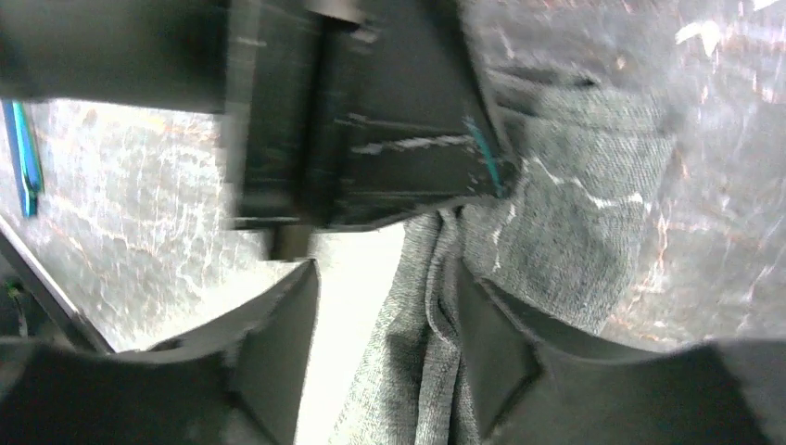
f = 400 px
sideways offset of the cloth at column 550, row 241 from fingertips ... 2.3 in to the right
